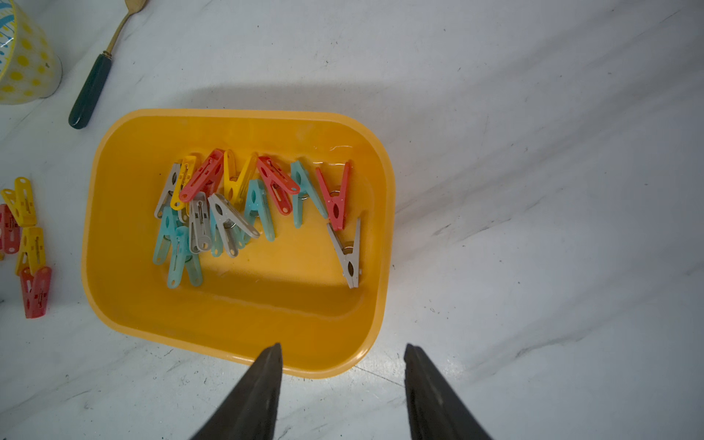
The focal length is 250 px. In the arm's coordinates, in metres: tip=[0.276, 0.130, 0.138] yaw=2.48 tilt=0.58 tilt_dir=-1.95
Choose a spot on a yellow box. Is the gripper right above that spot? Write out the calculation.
Yellow box: pixel (272, 295)
Going straight down, the gripper lands at: (370, 297)
Gap right in the image ≈ -0.094 m
Gap up in the image ≈ -0.005 m
Image right, in the arm's axes = (cos(yaw), sin(yaw)) = (cos(2.48), sin(2.48)) = (-0.789, 0.614)
Image up, in the arm's axes = (-sin(yaw), cos(yaw)) = (-0.614, -0.789)
Move = gap right × image right + gap up × image up = -0.094 × (-0.789, 0.614) + (-0.005) × (-0.614, -0.789) = (0.077, -0.054) m
Target = tip + move = (0.276, 0.130) + (0.077, -0.054) = (0.353, 0.076) m
Length of the move = √(0.077² + (-0.054)²) = 0.094 m
Lined up (within 0.02 m)? 0.094 ≥ 0.02, so no
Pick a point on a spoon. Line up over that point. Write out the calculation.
Spoon: pixel (89, 95)
Going straight down, the gripper lands at: (370, 297)
Gap right in the image ≈ -0.315 m
Gap up in the image ≈ 0.195 m
Image right, in the arm's axes = (cos(yaw), sin(yaw)) = (cos(2.48), sin(2.48)) = (-0.789, 0.614)
Image up, in the arm's axes = (-sin(yaw), cos(yaw)) = (-0.614, -0.789)
Move = gap right × image right + gap up × image up = -0.315 × (-0.789, 0.614) + 0.195 × (-0.614, -0.789) = (0.129, -0.347) m
Target = tip + move = (0.276, 0.130) + (0.129, -0.347) = (0.405, -0.217) m
Length of the move = √(0.129² + (-0.347)²) = 0.370 m
Lined up to begin with (within 0.02 m)? 0.370 ≥ 0.02, so no
